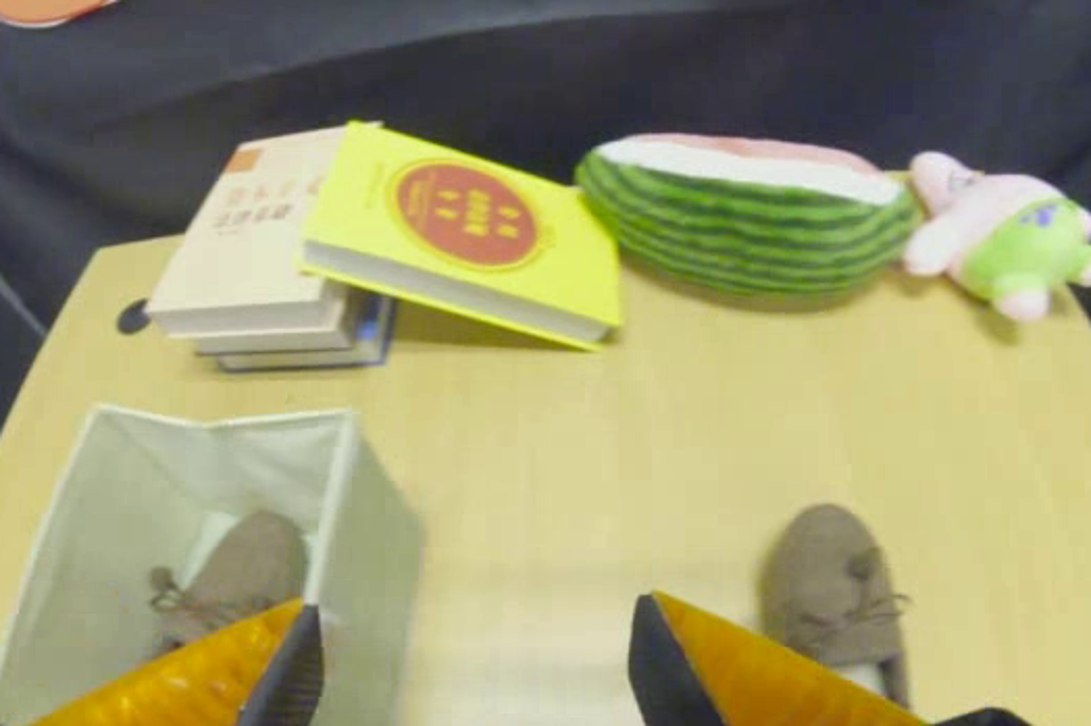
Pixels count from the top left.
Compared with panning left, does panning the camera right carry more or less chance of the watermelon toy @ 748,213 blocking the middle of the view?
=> More.
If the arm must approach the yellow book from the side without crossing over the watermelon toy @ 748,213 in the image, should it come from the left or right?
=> Left.
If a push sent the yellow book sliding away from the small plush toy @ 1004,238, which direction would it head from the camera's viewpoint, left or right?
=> Left.
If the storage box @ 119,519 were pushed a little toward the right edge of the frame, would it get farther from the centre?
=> No.
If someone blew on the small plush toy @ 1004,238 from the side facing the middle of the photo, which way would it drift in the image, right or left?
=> Right.
